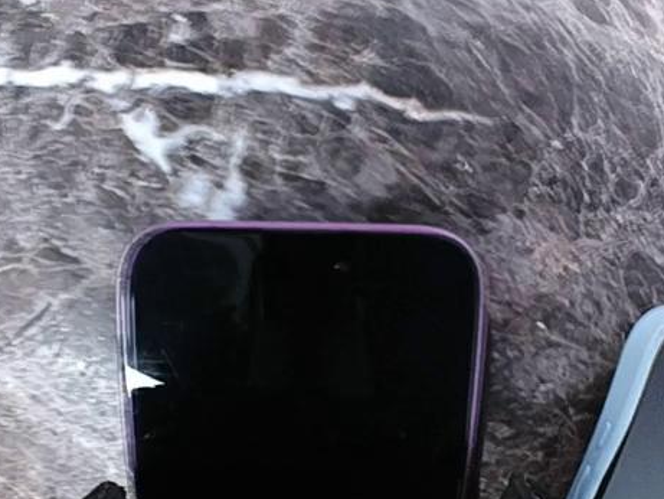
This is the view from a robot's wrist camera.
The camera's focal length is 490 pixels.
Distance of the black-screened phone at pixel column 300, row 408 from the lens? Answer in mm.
Approximately 96 mm.

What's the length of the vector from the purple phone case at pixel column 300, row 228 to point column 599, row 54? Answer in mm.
Approximately 98 mm.

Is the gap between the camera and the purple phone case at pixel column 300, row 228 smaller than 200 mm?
Yes.

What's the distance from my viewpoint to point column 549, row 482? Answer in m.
Approximately 0.111 m.

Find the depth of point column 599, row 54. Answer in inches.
Approximately 4.6 in.

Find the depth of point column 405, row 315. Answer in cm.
Approximately 9.6 cm.

